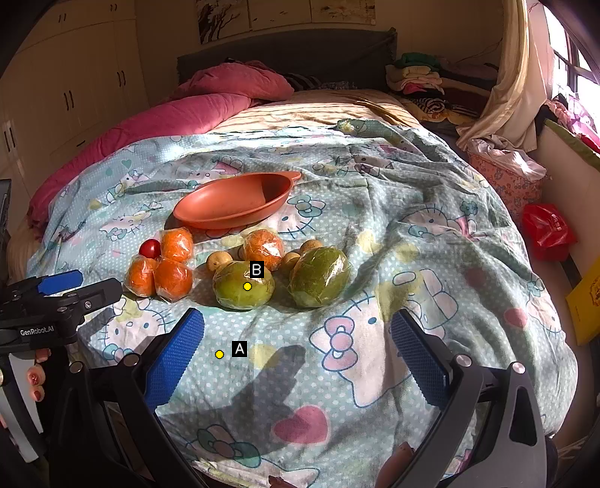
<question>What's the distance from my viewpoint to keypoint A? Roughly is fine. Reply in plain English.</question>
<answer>Relative to the camera, keypoint A sits at a depth of 148 millimetres.</answer>
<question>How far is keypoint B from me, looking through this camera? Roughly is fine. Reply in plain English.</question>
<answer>Keypoint B is at a depth of 172 millimetres.</answer>
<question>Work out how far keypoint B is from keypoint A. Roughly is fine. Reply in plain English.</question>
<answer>The vector from keypoint B to keypoint A has a length of 57 millimetres.</answer>
